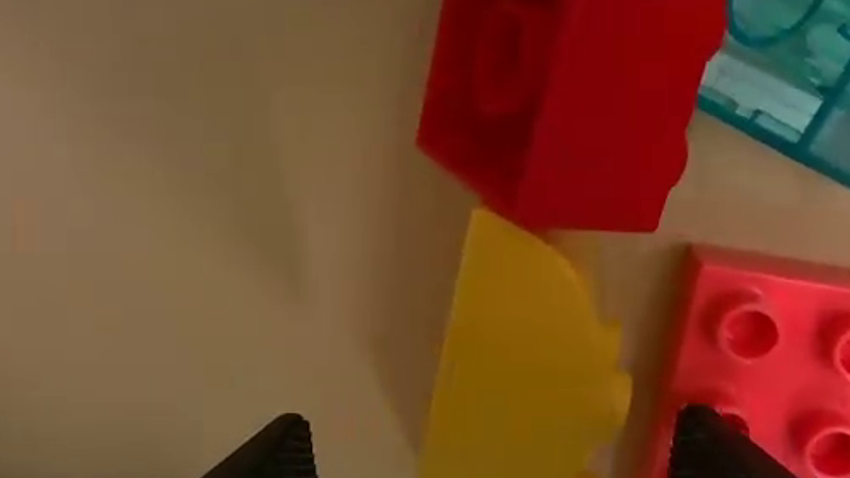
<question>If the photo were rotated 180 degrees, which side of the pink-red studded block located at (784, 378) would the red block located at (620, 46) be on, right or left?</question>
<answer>Right</answer>
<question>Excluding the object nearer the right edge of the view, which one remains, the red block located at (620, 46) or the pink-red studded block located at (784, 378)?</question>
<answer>The red block</answer>
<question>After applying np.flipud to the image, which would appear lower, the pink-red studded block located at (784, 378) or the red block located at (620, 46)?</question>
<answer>The red block</answer>
